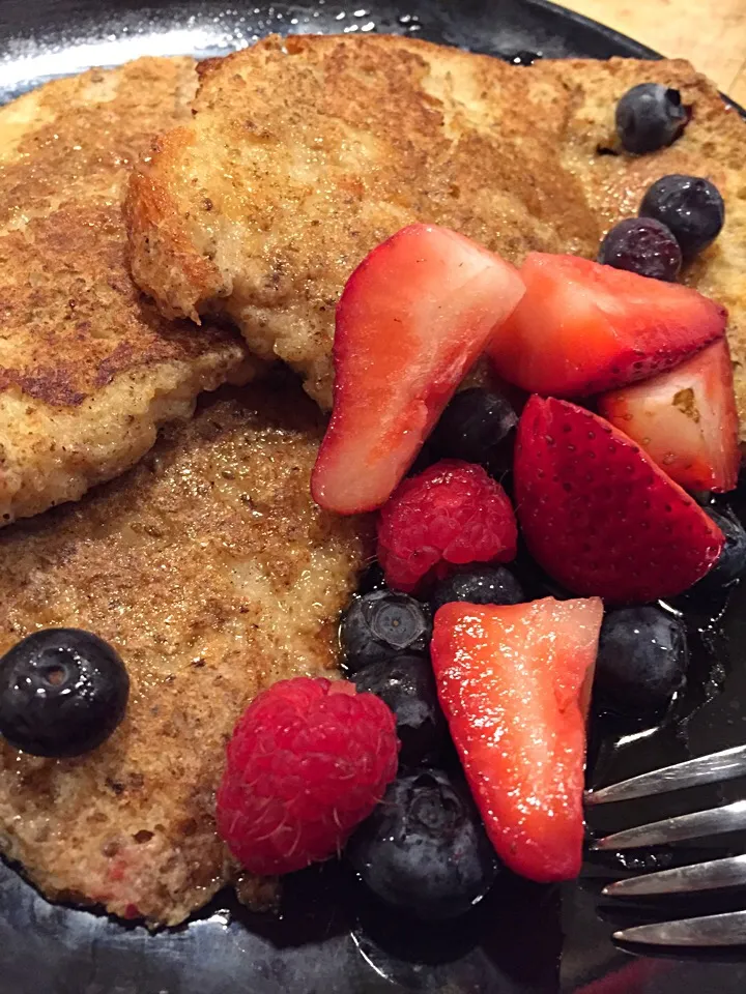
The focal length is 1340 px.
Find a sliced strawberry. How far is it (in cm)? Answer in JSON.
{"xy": [404, 355], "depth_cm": 16.3}
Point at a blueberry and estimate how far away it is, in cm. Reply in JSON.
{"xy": [425, 847], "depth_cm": 14.2}
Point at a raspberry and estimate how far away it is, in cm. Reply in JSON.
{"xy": [304, 771], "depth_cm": 13.9}
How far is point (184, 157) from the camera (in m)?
0.172
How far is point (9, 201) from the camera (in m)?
0.181
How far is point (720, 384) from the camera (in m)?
0.173
